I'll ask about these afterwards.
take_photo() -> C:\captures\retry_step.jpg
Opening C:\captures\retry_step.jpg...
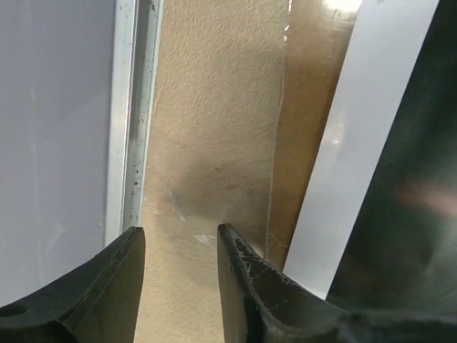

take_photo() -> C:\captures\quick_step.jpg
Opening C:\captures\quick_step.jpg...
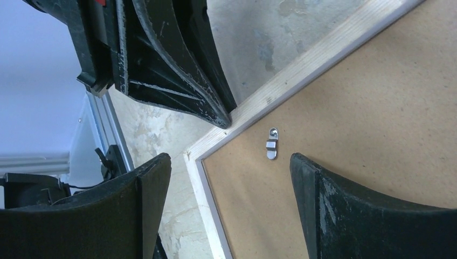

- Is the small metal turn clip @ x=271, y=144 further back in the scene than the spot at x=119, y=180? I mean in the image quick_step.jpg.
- yep
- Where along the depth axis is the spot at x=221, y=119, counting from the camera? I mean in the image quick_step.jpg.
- 17.9 centimetres
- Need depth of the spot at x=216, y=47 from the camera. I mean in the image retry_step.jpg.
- 12.2 centimetres
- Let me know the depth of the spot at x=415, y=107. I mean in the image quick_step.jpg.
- 11.4 centimetres
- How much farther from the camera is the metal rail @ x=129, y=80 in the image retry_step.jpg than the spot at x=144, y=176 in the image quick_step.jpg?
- 5.1 centimetres
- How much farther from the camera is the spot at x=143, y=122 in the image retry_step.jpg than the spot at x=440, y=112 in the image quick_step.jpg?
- 4.3 centimetres
